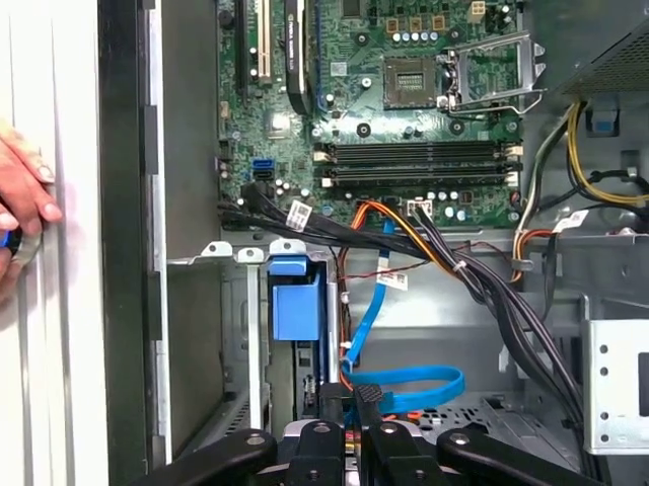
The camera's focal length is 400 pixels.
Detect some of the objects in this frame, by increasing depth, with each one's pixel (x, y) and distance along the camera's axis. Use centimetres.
- silver metal bracket: [616, 351], 17.8 cm
- silver metal bracket: [162, 380], 18.6 cm
- silver metal bracket: [280, 247], 19.0 cm
- blue plastic drive bracket: [297, 309], 19.2 cm
- silver metal bracket: [254, 257], 19.2 cm
- silver metal bracket: [214, 250], 19.5 cm
- yellow cable: [573, 124], 30.0 cm
- black RAM module: [479, 151], 31.6 cm
- silver metal bracket: [456, 60], 31.9 cm
- green computer motherboard: [333, 105], 33.1 cm

